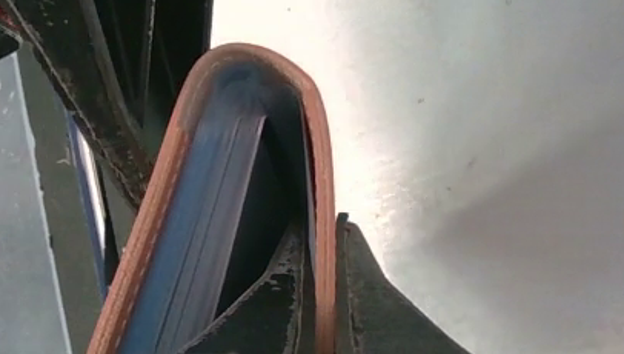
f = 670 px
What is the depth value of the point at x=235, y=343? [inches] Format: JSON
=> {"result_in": 3.3}
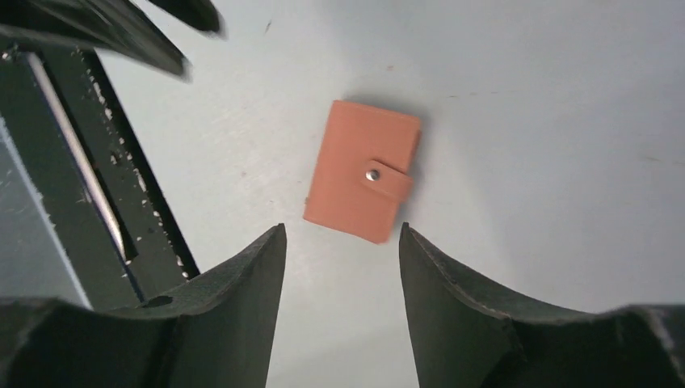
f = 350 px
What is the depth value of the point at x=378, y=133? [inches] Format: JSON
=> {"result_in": 11.2}
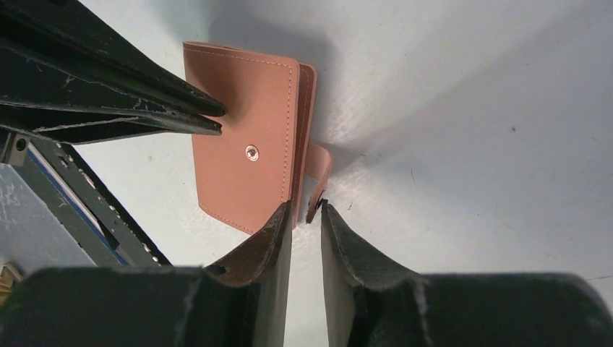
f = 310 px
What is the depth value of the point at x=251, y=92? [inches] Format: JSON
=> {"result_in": 6.1}
